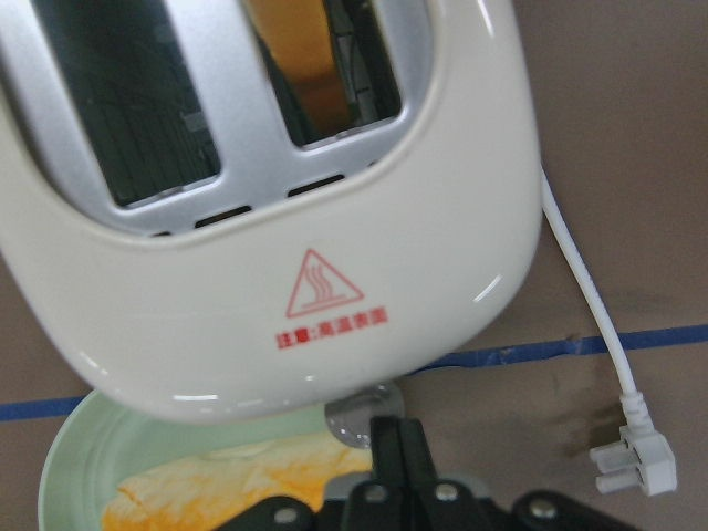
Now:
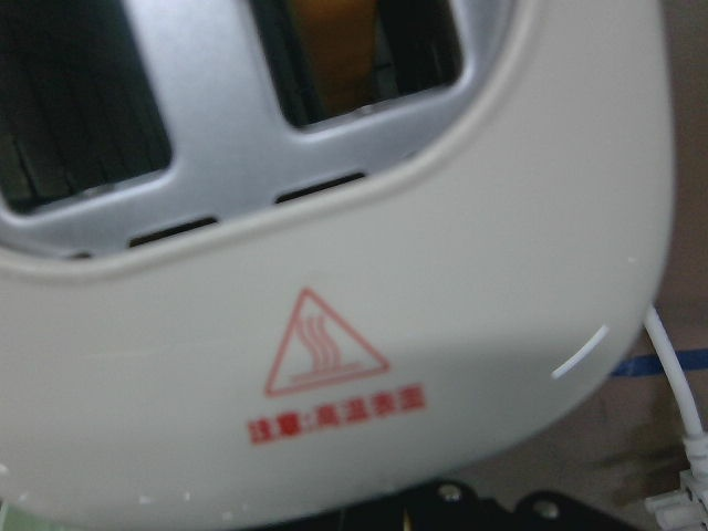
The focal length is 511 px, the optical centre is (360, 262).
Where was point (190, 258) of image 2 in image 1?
[236, 231]
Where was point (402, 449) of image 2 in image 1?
[374, 351]
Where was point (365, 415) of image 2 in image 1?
[350, 328]
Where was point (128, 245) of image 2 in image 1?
[194, 226]
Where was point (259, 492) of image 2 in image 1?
[282, 385]
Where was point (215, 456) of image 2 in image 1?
[253, 360]
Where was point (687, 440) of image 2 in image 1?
[623, 399]
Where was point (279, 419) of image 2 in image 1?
[295, 332]
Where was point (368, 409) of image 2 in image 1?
[352, 324]
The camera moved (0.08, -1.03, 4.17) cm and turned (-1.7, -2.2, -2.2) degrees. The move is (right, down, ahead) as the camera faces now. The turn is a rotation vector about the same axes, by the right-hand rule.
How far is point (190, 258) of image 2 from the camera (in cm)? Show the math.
Same point in image 1: (236, 231)
Lens distortion: small
With the camera's turn undone = (236, 231) rotated by (1.7, 2.2, 2.2) degrees = (258, 212)
Disparity in x = 258 - 190 = 68 px
Pixels from centre = 258 - 360 = -102 px
Depth = (focal length * move right - pixels from centre * move ahead) / disparity = (511 * 0.08 - (-102) * 4.17) / 68 = (40.88 - (-425.34)) / 68 = 466.22 / 68 = 6.9 cm
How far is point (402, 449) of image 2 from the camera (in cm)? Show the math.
Same point in image 1: (374, 351)
Lens distortion: small
With the camera's turn undone = (374, 351) rotated by (1.7, 2.2, 2.2) degrees = (390, 336)
Disparity in y = 336 - 449 = -113 px
Pixels from centre = 336 - 262 = 74 px
Depth = (focal length * move down - pixels from centre * move ahead) / disparity = (511 * (-1.03) - 74 * 4.17) / (-113) = (-526.33 - 308.58) / (-113) = -834.91 / (-113) = 7.4 cm
